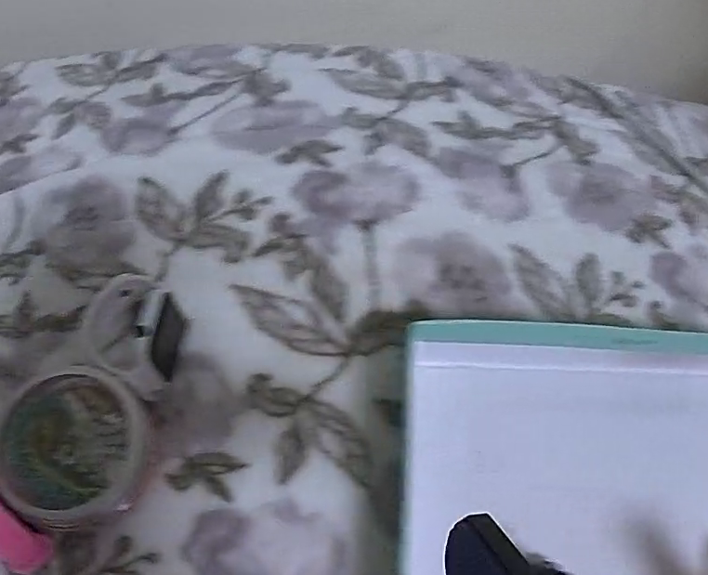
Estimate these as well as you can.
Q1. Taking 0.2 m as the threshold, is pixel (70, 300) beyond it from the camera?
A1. Yes.

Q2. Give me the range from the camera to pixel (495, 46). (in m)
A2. 0.418

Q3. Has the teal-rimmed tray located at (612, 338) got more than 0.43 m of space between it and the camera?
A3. No.

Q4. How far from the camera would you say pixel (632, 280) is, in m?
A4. 0.302

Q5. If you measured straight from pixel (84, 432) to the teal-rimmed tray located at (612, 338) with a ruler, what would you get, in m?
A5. 0.241

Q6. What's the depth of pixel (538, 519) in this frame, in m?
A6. 0.224

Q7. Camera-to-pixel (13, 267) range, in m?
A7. 0.289

